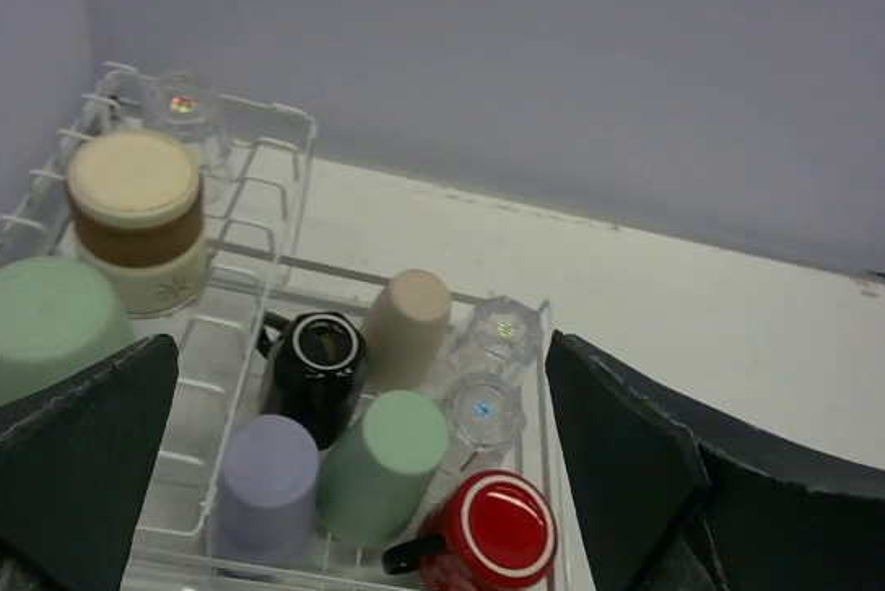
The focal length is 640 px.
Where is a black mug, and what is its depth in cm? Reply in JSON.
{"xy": [313, 381], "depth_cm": 44.7}
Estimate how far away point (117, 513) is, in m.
0.12
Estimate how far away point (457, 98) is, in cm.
76.1
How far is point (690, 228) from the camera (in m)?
0.91
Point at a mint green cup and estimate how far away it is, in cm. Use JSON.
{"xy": [378, 468], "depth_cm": 40.7}
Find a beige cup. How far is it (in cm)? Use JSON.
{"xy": [407, 318], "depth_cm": 50.4}
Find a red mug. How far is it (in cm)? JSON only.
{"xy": [487, 544], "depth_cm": 43.2}
